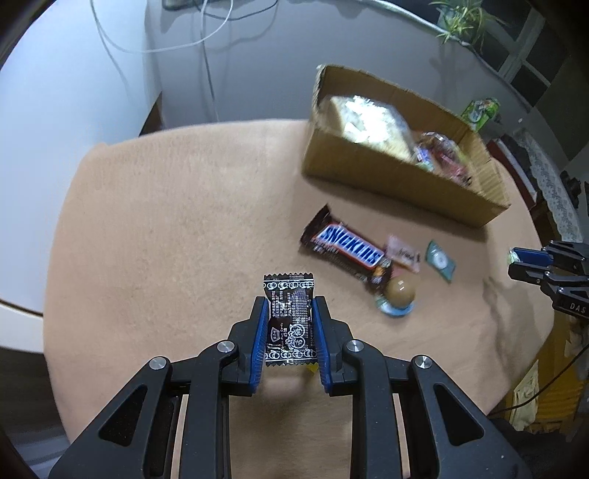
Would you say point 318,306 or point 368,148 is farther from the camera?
Point 368,148
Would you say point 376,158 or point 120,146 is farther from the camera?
Point 120,146
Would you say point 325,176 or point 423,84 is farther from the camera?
Point 423,84
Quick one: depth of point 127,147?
Roughly 20.4 cm
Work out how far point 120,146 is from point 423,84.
Roughly 85.2 cm
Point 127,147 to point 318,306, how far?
Roughly 27.6 cm
